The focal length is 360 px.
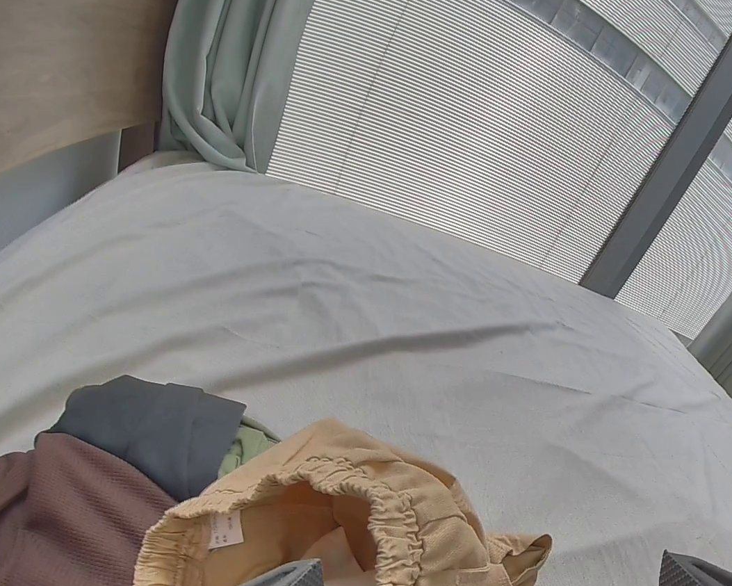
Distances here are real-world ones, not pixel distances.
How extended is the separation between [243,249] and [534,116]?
3.186ft

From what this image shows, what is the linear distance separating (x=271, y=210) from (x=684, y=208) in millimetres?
1433

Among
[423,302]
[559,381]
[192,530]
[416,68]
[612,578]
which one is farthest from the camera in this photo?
[416,68]

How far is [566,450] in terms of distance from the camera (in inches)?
15.28

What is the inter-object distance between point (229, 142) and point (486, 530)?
1.041 metres

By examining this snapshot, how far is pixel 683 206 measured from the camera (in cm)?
106.3

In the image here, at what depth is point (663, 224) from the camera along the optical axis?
1080 millimetres

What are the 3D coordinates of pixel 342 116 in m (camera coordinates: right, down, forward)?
(-0.087, -0.509, 1.055)

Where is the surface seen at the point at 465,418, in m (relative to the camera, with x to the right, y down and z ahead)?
(0.115, 0.149, 0.401)

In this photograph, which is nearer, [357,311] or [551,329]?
[357,311]

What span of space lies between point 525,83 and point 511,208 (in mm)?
416

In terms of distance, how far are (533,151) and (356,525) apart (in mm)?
1225

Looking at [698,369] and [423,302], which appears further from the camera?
[698,369]

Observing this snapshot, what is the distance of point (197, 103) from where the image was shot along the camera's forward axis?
2.802 feet

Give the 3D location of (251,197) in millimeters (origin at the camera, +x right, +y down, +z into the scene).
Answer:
(-259, -216, 846)

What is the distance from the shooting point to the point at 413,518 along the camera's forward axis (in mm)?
133

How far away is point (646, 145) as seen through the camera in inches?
42.16

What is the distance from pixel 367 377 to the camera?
42.5cm

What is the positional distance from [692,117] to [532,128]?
0.671 m

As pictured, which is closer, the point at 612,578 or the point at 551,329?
the point at 612,578

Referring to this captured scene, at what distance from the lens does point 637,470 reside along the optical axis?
38.0 centimetres

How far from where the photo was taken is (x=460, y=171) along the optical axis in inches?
44.95

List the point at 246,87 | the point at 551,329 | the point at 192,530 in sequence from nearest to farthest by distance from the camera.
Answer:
the point at 192,530 < the point at 551,329 < the point at 246,87
